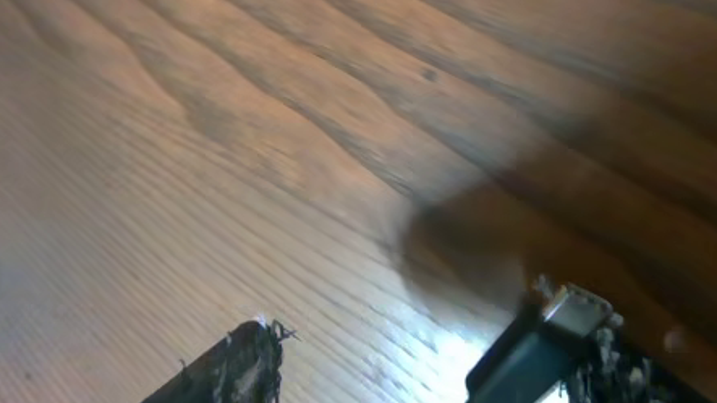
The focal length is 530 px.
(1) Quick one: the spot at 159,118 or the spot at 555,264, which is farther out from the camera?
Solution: spot at 159,118
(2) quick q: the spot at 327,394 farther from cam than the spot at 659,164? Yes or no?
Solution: Yes.
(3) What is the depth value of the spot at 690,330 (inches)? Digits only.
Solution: 3.3
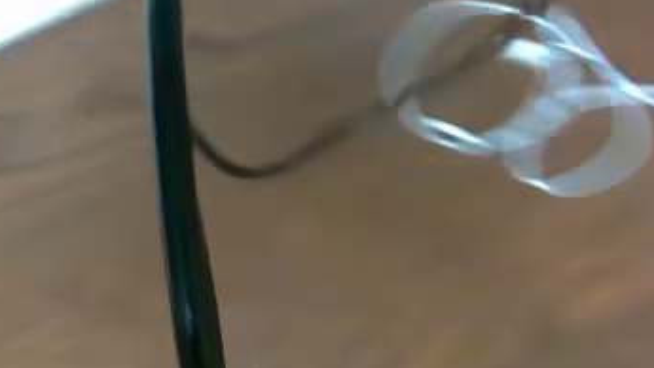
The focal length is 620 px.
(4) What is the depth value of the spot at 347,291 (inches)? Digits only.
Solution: 14.9
